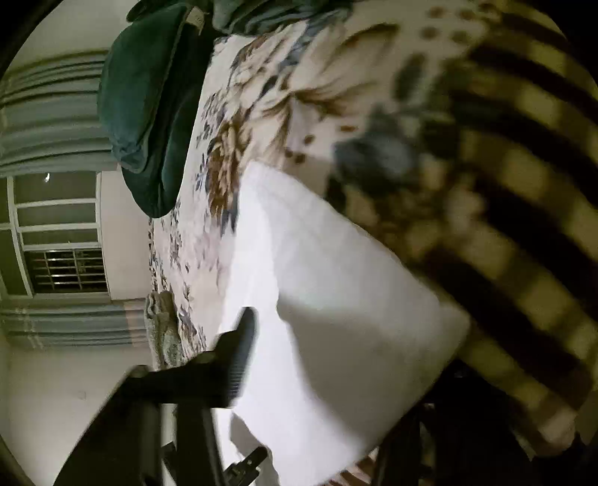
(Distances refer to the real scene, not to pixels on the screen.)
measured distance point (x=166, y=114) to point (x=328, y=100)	538 mm
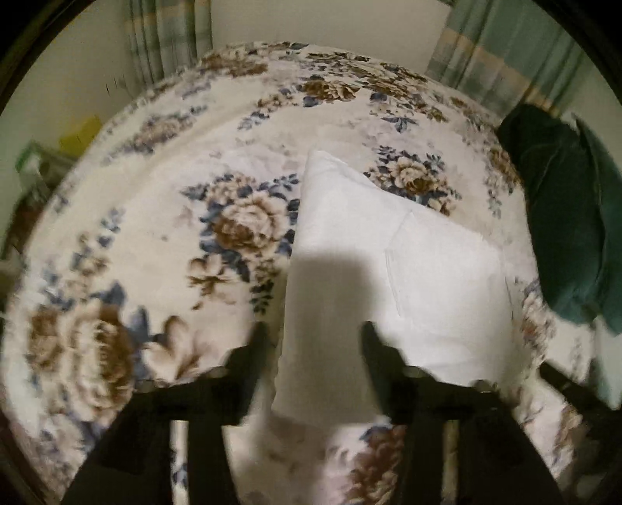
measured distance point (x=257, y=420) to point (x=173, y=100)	758 mm
